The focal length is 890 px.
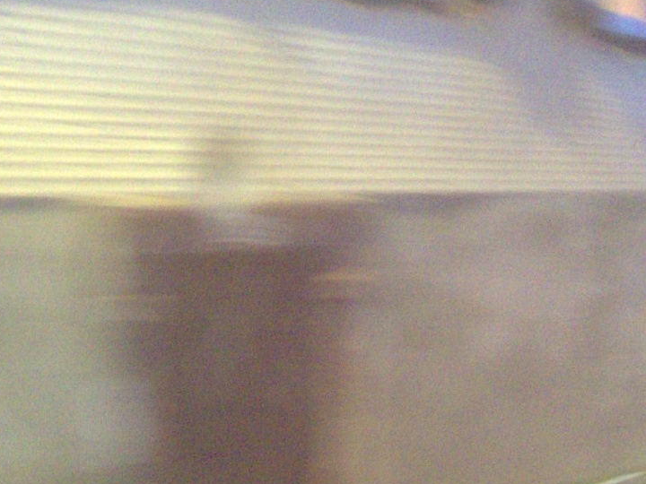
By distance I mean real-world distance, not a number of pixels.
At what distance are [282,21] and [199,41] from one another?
47 cm

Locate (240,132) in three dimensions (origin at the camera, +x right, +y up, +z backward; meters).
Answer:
(-0.35, 0.46, -3.82)

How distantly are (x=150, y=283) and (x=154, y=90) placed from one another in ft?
2.46

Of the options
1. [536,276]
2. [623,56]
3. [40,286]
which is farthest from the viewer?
[623,56]

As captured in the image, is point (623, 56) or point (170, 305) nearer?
point (170, 305)

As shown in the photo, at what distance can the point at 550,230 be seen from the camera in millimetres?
5129

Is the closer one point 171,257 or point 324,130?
point 171,257

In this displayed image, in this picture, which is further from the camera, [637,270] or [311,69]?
[637,270]

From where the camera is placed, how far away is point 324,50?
4.13 meters

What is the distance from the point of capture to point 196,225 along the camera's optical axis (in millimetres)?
3636

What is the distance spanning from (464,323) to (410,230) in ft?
1.95

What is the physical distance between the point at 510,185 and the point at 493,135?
0.92 feet

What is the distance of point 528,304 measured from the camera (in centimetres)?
499

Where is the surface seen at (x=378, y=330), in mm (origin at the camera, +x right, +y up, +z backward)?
(259, -406, -4263)

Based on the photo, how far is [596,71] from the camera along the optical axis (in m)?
5.47

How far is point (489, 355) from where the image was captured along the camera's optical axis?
4.79 m

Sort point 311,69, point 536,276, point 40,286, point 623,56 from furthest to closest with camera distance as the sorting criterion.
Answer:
point 623,56
point 536,276
point 311,69
point 40,286

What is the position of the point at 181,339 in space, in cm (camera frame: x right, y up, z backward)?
(-60, -40, -374)

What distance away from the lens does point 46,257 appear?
319cm

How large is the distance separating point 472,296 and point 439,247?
328 millimetres

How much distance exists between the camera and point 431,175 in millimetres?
4548

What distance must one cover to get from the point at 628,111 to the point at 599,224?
30.2 inches

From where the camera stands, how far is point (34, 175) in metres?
3.19
